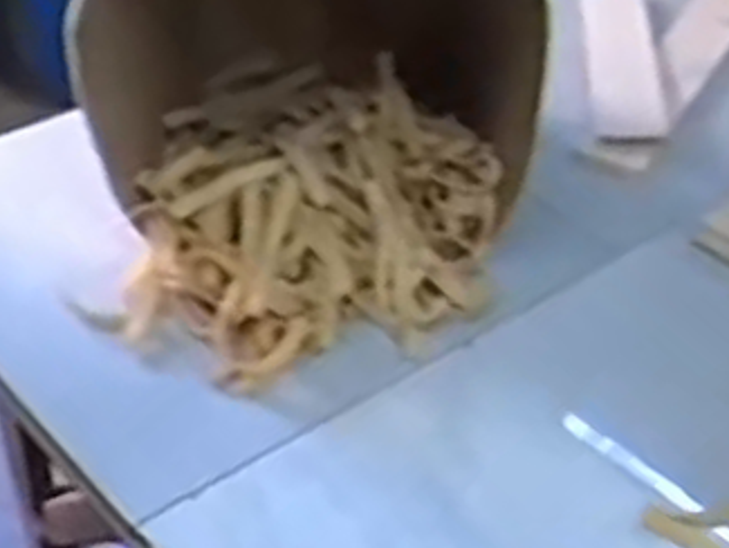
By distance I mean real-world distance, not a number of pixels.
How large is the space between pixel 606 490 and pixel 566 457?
1.37 inches

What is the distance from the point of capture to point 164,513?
2.537 feet

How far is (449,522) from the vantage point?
77.6cm

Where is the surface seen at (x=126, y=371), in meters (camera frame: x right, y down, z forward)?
(-0.147, 0.060, 0.864)

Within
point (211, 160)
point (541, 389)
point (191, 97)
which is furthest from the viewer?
point (191, 97)

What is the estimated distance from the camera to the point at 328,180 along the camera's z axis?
36.63 inches

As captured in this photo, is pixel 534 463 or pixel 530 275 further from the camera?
pixel 530 275

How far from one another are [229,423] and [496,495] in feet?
0.544

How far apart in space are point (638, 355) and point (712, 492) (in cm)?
13.3

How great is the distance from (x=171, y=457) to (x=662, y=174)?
443mm

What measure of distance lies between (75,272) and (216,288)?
110 millimetres

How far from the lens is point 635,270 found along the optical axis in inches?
37.53

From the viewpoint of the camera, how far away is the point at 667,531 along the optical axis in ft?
2.486

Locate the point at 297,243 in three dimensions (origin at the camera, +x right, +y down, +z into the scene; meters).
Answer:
(-0.044, -0.020, 0.904)

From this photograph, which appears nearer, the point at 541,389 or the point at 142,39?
the point at 541,389

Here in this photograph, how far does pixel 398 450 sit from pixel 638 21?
0.597 m

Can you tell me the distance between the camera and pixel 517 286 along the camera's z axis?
3.074 ft

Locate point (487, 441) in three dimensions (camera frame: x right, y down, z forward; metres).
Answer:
(0.075, 0.101, 0.824)

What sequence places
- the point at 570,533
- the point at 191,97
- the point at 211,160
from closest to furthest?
the point at 570,533, the point at 211,160, the point at 191,97

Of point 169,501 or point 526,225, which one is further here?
point 526,225

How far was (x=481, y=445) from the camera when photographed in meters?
0.822

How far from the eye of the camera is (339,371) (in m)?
0.866

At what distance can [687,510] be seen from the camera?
0.764 metres
